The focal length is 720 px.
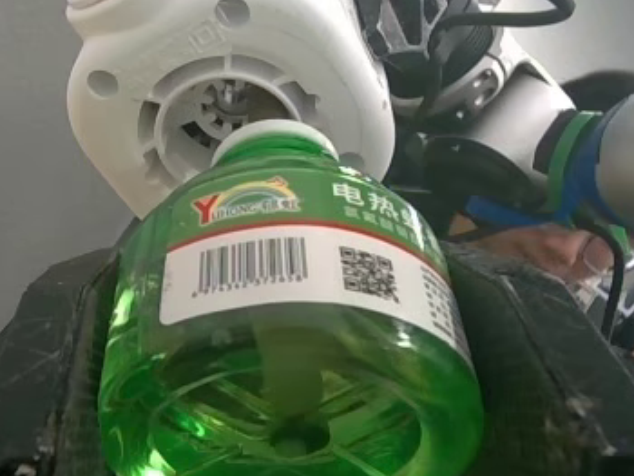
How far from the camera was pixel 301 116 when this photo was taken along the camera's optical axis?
0.130 meters

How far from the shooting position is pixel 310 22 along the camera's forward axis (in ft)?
0.387

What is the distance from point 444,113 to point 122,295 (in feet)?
0.892

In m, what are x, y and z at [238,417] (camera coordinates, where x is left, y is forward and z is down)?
(0.008, 0.076, 0.019)

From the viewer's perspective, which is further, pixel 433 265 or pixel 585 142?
pixel 585 142

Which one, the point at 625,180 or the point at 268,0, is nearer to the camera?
the point at 268,0

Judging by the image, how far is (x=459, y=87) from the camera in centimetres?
32.4

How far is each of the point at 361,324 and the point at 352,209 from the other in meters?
0.015

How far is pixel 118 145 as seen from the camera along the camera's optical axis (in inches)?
5.18

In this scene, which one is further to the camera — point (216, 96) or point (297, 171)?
point (216, 96)

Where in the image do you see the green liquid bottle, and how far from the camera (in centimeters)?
(287, 332), 6.7 centimeters

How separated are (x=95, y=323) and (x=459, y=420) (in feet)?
0.130

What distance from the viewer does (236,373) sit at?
0.069 meters

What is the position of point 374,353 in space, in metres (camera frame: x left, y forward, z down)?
(-0.005, 0.069, 0.011)

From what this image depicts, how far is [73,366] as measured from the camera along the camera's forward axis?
0.220 ft

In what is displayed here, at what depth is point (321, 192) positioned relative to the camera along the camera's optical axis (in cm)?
7.9

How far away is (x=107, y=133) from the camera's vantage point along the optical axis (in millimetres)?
129

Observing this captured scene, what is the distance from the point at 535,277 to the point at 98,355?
0.157 feet
